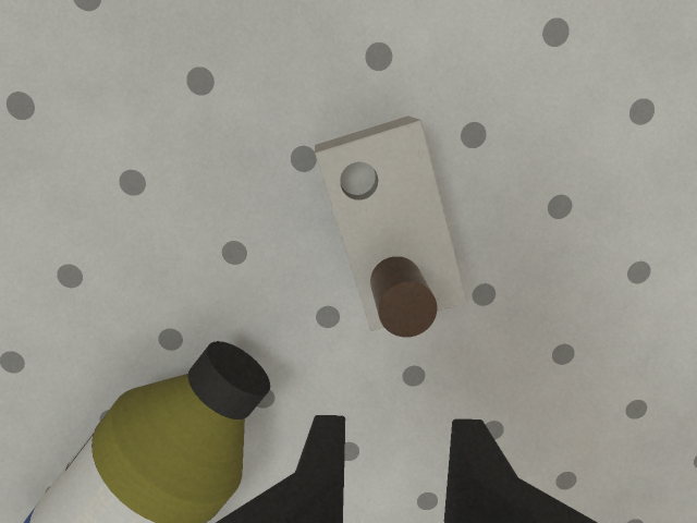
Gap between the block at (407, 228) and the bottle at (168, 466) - 0.047 metres
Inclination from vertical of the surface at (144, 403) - 16°
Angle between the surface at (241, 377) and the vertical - 0°
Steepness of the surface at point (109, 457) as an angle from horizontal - 44°
